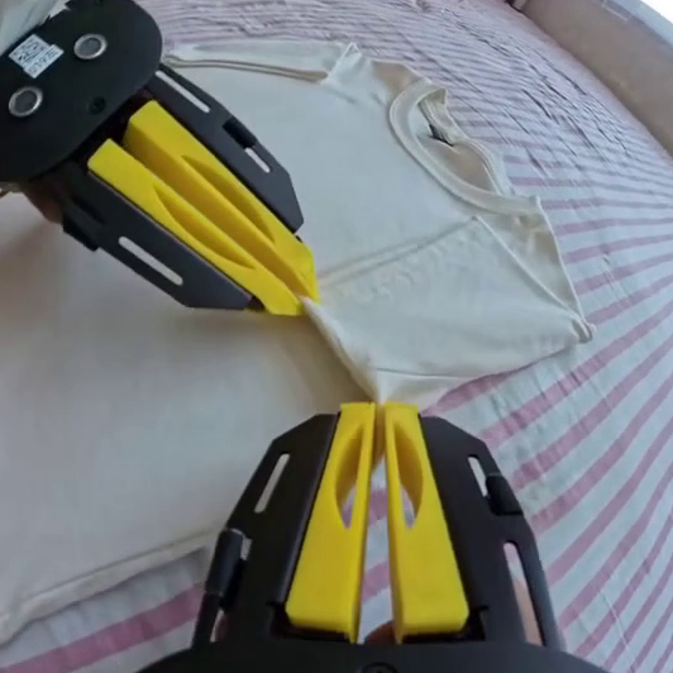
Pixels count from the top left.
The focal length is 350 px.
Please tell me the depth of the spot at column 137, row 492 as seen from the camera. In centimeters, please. 17.9 cm.
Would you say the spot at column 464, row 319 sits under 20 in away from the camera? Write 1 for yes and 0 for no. 1
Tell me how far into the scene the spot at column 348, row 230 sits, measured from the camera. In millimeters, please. 302 mm.
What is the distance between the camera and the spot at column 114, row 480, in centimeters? 18.0 cm.
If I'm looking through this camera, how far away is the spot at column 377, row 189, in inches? 13.2 in.
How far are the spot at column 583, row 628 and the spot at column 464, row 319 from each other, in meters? 0.287 m.
